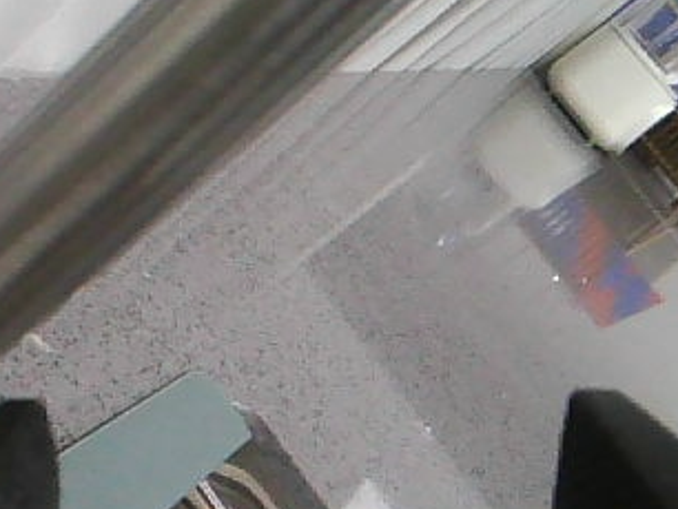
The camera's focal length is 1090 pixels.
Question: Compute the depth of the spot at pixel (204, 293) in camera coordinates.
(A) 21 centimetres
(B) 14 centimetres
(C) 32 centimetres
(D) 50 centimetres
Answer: D

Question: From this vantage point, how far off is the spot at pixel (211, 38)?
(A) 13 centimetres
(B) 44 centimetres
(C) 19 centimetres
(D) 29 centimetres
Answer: A

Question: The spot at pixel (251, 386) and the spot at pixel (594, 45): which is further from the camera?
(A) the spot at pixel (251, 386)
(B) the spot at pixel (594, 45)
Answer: B

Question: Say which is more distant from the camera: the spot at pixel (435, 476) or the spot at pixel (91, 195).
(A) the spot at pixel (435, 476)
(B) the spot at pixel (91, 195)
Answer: A

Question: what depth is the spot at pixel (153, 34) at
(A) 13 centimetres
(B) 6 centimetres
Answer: A

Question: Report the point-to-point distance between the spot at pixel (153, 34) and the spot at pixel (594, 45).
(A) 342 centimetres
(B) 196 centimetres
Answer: B

